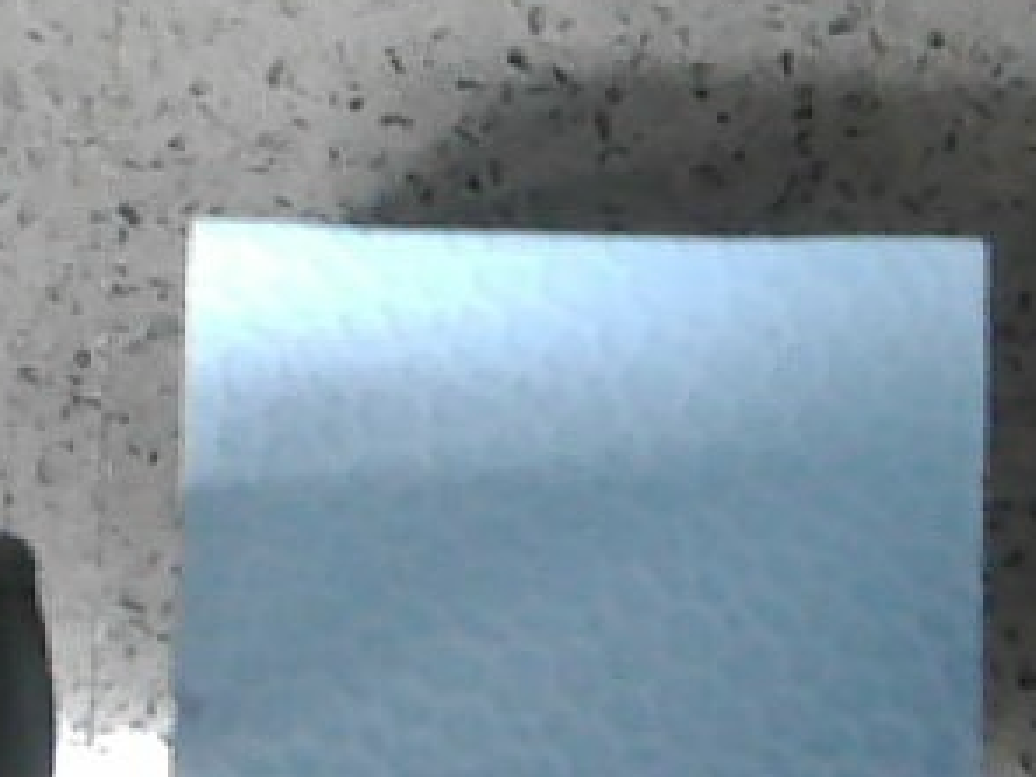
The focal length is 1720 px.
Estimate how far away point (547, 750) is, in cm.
12.6
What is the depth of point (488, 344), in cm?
12.9
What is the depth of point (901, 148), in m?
0.19
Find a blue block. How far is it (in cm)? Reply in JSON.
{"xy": [582, 659], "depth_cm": 12.7}
